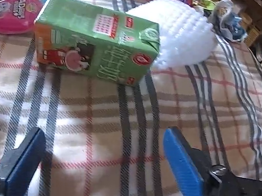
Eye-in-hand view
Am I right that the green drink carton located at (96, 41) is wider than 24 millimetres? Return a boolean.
true

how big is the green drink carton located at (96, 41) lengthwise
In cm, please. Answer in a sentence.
Taking its longest dimension, the green drink carton located at (96, 41) measures about 8.4 centimetres.

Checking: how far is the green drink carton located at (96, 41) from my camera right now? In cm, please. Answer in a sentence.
Looking through the camera, the green drink carton located at (96, 41) is about 13.1 centimetres away.

